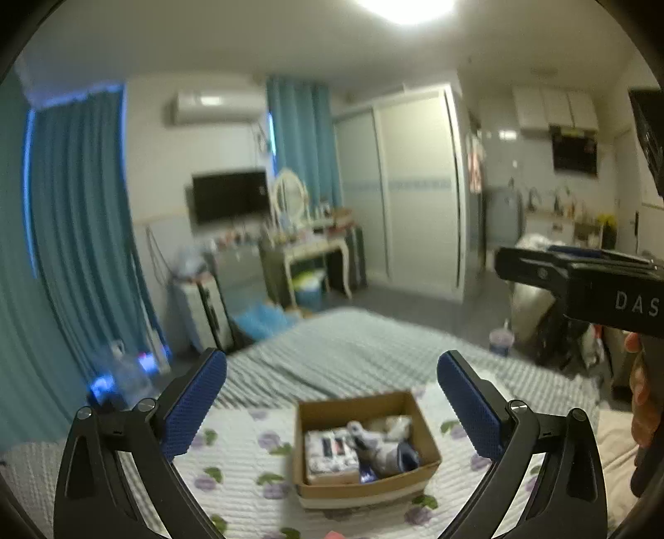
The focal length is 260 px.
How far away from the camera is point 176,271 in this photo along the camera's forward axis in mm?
1775

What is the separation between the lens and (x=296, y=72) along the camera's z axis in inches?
82.44

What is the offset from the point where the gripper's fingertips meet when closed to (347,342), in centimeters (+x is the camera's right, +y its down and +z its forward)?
(5.6, 15.5, 61.9)

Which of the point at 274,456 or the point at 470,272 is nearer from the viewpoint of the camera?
the point at 274,456

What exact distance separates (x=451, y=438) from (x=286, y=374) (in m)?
0.44

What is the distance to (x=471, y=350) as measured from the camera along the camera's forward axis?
24.70 inches

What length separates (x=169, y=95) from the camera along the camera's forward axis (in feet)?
4.80

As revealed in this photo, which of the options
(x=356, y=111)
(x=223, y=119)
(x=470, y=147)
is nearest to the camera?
(x=223, y=119)

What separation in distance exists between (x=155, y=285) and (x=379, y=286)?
7.512 ft

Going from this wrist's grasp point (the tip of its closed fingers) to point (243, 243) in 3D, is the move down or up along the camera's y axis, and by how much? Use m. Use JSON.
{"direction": "up", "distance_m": 0.322}

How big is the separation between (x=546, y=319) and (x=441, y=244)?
1283 millimetres

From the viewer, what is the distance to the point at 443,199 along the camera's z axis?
2.10 metres

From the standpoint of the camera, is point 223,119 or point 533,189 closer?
point 223,119

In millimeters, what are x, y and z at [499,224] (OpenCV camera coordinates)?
(2169, -703, 2706)

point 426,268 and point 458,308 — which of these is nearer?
point 458,308

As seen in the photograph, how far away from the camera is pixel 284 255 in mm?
2128

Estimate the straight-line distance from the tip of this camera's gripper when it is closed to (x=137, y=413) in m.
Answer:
0.10

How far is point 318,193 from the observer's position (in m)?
2.73

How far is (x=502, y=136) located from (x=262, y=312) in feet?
12.02

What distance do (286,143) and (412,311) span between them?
2082 mm

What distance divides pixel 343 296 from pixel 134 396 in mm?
2167

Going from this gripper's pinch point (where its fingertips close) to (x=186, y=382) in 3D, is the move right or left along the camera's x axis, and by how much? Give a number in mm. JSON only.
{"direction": "left", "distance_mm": 54}

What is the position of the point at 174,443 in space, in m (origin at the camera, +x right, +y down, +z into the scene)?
(-0.053, 0.056, 0.062)

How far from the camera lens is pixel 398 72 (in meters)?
2.16

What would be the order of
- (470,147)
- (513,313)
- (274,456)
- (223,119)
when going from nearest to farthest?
1. (274,456)
2. (513,313)
3. (223,119)
4. (470,147)

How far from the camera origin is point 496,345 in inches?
27.81

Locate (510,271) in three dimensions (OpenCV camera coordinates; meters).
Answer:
(0.099, -0.004, 0.114)
